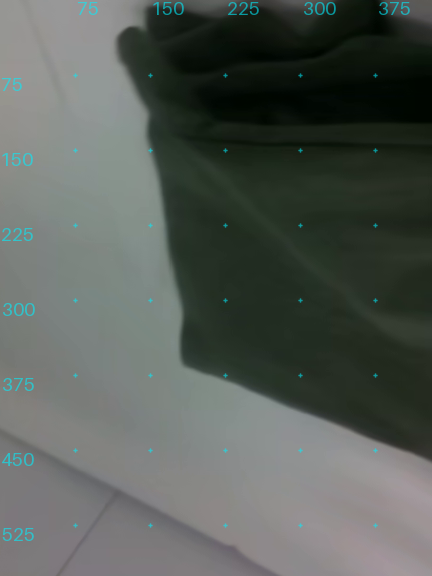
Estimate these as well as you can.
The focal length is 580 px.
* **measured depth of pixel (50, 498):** 0.98 metres
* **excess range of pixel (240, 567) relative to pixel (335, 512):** 0.28 metres
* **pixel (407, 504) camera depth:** 0.49 metres
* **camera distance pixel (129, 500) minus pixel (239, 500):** 0.26 metres
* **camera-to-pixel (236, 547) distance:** 0.84 metres
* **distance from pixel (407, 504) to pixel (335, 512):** 0.11 metres
